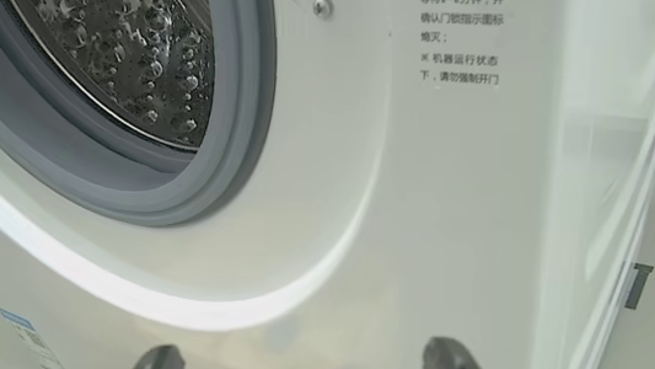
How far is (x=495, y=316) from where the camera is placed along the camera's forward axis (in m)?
0.273

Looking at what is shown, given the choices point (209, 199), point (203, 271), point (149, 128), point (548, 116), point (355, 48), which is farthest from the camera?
point (149, 128)

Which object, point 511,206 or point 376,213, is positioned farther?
point 376,213

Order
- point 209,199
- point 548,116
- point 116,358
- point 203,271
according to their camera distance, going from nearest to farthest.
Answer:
point 548,116, point 209,199, point 203,271, point 116,358

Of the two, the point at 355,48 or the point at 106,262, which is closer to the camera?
the point at 355,48

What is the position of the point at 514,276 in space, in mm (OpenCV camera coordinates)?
(78, 38, 256)

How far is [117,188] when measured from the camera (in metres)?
0.424

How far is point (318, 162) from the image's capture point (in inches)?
11.90

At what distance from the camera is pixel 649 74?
0.389 metres

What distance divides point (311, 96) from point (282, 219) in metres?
0.085

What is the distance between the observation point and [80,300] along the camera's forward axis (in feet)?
1.673

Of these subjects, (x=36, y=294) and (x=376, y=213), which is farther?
(x=36, y=294)

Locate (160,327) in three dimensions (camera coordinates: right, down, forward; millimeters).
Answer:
(-128, 109, 452)

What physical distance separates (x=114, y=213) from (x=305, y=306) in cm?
17.2

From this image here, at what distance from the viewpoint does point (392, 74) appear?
0.770 feet

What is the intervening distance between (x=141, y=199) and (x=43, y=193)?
0.118 meters

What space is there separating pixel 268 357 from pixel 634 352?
41.7 cm

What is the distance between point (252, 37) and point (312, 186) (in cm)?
7.8

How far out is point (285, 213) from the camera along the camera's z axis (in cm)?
33.8

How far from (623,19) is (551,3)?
3.65 inches

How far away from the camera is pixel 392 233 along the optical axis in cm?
27.7

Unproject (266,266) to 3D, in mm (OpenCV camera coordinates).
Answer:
(-38, 50, 373)

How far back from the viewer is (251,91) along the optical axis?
0.297 metres
